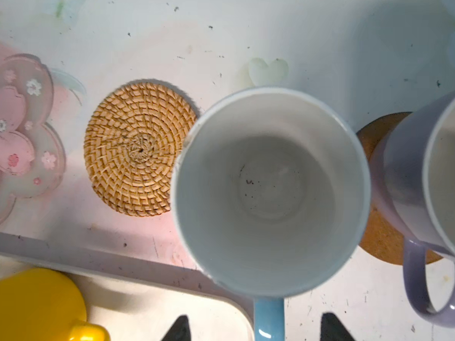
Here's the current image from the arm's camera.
> From the camera's view, which side of the pale woven round faces away from the brown disc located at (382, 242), right or left, so a sideways reach there won't hit the brown disc?
left
> If the photo were cut vertically halfway between the light blue cup and the pale woven round, would the light blue cup be on the left or right piece?
right
> Which of the pale woven round or the brown disc has the larger y coordinate if y increases upward in the image?
the pale woven round
> To stop the light blue cup from being pushed sideways into the brown disc, which side of the light blue cup should a stopper go on, right or left, as the camera sees it?
right
